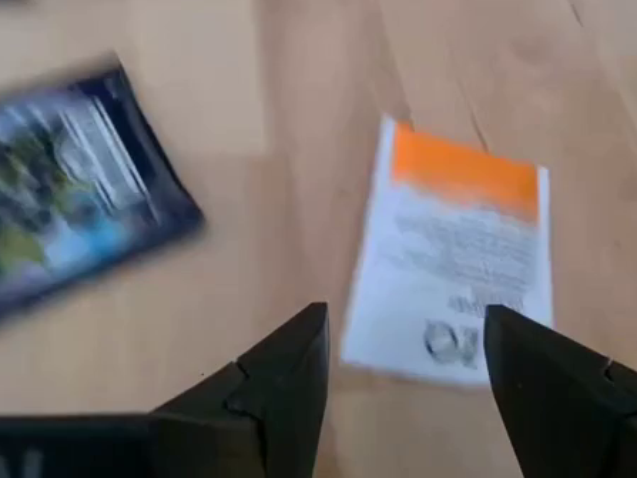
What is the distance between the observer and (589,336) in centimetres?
14.5

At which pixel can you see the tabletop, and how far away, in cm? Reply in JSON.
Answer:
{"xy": [277, 157], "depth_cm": 15.6}

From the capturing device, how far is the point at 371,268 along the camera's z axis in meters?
0.14

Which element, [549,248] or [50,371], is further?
[549,248]

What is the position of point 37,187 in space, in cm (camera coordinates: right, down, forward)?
(-7.9, -1.5, 14.0)

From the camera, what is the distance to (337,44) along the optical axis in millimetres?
177

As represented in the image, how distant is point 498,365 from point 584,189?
0.360 ft

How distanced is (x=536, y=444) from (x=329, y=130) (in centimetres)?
11.9

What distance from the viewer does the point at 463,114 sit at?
0.566 feet

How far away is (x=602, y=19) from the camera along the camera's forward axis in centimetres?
20.4

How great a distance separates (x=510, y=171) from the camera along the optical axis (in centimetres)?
16.5

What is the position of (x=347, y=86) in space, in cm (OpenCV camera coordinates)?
(1.1, -5.6, 17.0)

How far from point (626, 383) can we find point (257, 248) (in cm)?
10.5

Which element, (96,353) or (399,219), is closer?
(96,353)

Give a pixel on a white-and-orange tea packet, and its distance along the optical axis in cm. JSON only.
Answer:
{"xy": [456, 258], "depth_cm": 14.7}

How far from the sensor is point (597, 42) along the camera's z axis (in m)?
0.20

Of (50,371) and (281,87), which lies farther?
(281,87)

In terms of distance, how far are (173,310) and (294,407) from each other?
70 mm

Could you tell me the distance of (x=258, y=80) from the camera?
167 millimetres
